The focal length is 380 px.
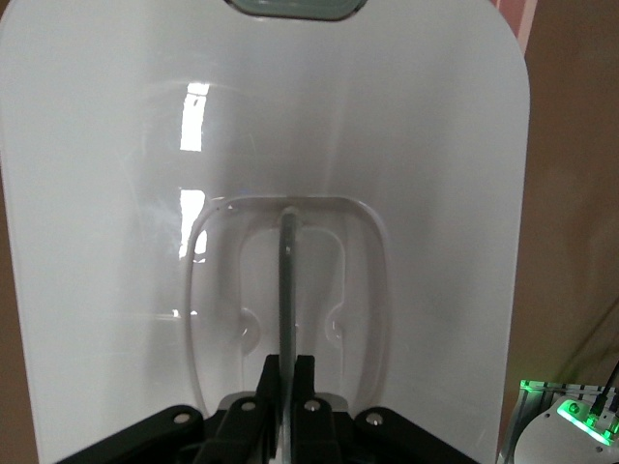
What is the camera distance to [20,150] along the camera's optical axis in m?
0.184

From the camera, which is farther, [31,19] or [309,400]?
[31,19]

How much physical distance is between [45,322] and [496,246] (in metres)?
0.269

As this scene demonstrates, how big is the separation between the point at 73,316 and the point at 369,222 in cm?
17.6

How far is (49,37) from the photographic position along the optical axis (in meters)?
0.176

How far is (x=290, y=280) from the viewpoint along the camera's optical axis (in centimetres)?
17.1

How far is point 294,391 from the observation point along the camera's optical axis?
130 millimetres

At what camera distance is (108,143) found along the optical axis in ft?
0.639

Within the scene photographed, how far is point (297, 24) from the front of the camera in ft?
0.631

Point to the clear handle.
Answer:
[288,281]

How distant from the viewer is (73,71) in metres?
0.181

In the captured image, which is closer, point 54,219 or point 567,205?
point 54,219

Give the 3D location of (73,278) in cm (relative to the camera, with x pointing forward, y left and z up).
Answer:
(20.3, 13.1, -2.3)

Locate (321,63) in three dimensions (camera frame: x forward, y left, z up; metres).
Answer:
(0.199, -0.005, 0.092)

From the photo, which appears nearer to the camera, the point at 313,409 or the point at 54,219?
the point at 313,409

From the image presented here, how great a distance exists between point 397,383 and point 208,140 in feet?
0.619

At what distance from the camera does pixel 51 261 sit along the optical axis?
198 millimetres

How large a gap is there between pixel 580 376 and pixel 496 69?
46.3 cm
